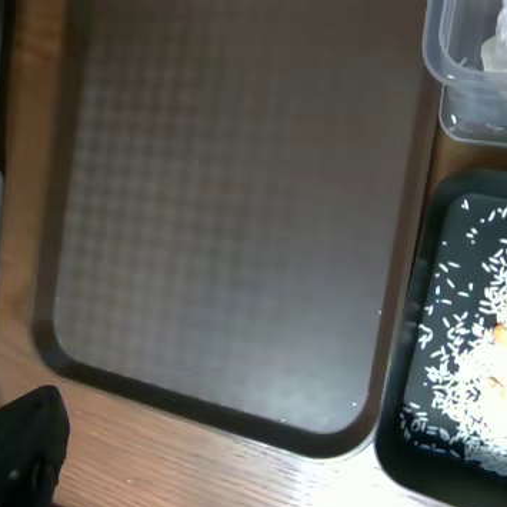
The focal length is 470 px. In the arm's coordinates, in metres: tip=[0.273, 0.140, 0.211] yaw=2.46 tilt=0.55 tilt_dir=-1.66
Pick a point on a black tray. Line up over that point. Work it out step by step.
Black tray: pixel (437, 476)
Going straight down, the gripper lands at: (394, 317)
Offset right in the image ≈ 0.026 m
Offset up in the image ≈ -0.097 m
Image right, in the arm's axes = (cos(yaw), sin(yaw)) = (cos(2.46), sin(2.46)) = (-0.777, 0.630)
Image up, in the arm's axes = (-sin(yaw), cos(yaw)) = (-0.630, -0.777)
Move = offset right × image right + offset up × image up = 0.026 × (-0.777, 0.630) + (-0.097) × (-0.630, -0.777) = (0.041, 0.092) m
Goal = tip + move = (0.273, 0.140) + (0.041, 0.092) = (0.314, 0.232) m
Distance to move = √(0.041² + 0.092²) = 0.101 m
Lined up already (within 0.02 m)? 0.101 ≥ 0.02, so no
